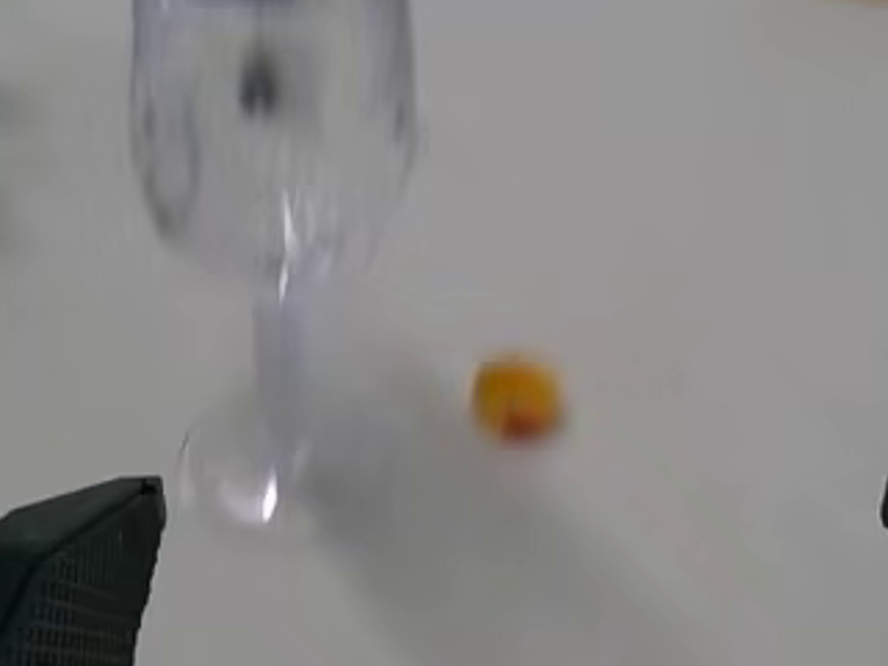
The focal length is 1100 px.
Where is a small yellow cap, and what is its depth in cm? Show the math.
Pixel: (510, 396)
Opposite edges: (471, 399), (562, 399)
Apparent span = 562 - 471 = 91 px
Actual span ≈ 3.1 cm
Depth = focal length * actual span / apparent span = 1100 * 3.1 / 91 = 37.5 cm
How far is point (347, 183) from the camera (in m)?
0.260
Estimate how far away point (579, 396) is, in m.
0.395
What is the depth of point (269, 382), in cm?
38.4
